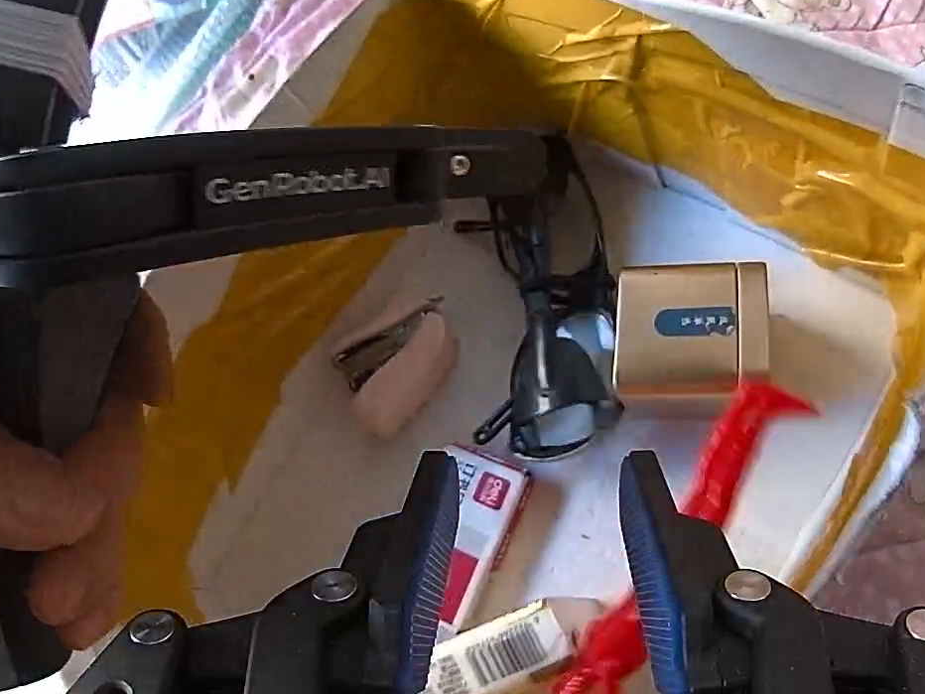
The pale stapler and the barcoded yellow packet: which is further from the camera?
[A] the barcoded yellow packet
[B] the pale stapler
[B] the pale stapler
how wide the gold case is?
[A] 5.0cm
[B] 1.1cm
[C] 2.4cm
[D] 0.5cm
[A] 5.0cm
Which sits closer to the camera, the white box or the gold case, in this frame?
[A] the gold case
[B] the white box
[B] the white box
